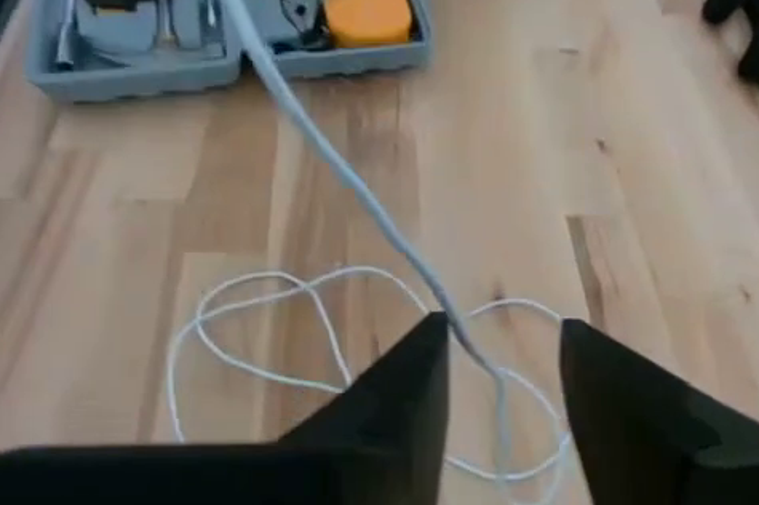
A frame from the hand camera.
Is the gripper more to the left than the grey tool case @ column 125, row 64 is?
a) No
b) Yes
a
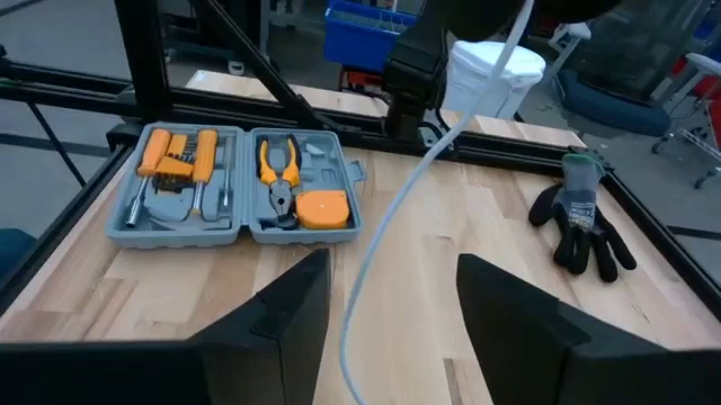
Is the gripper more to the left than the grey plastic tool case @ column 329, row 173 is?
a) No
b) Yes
a
